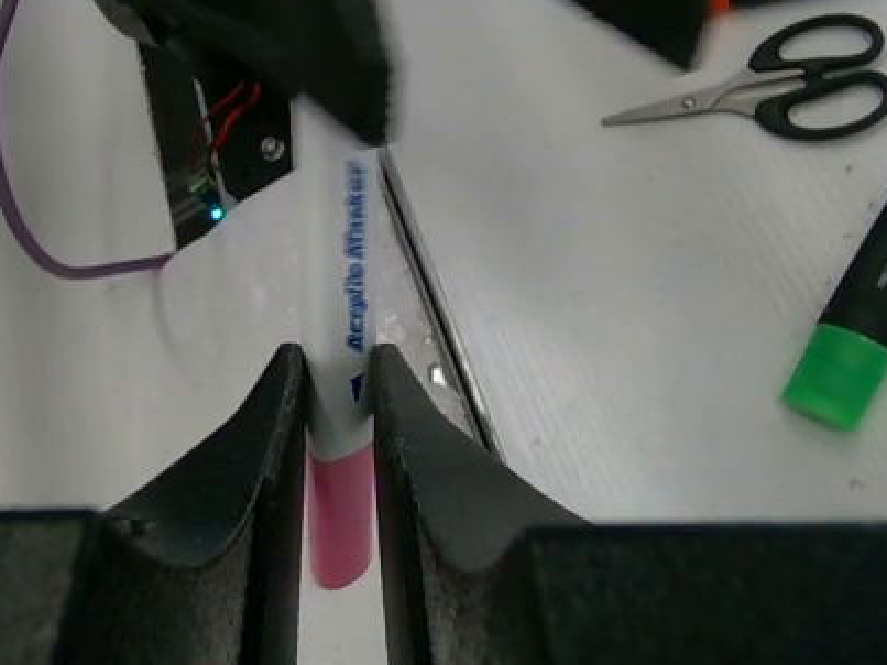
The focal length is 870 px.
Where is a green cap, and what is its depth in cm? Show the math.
Location: (844, 368)
Endpoints: (816, 419), (860, 335)
Span in the image = sqrt((860 - 816)^2 + (419 - 335)^2) = 95 px
Actual span: about 3.4 cm
Distance = focal length * actual span / span in the image = 870 * 3.4 / 95 = 31.1 cm
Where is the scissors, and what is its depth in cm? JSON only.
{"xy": [828, 75], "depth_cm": 36.0}
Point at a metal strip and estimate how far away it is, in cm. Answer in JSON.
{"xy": [412, 243], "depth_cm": 42.4}
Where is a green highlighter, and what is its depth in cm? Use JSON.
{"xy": [868, 318], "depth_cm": 30.5}
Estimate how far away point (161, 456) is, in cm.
44.1
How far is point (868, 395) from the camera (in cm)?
29.9
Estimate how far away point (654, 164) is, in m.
0.383
